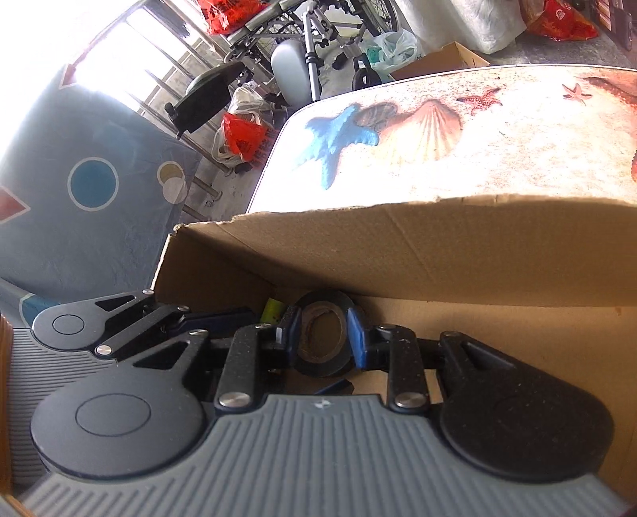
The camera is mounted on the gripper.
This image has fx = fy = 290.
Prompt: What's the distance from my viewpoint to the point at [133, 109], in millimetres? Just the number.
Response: 1023

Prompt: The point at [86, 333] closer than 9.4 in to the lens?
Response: Yes

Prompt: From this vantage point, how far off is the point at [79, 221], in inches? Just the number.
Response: 33.5

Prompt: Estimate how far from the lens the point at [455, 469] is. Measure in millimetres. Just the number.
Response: 35

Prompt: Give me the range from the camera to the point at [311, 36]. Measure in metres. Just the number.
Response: 0.732

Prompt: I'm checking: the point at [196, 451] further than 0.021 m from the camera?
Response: Yes

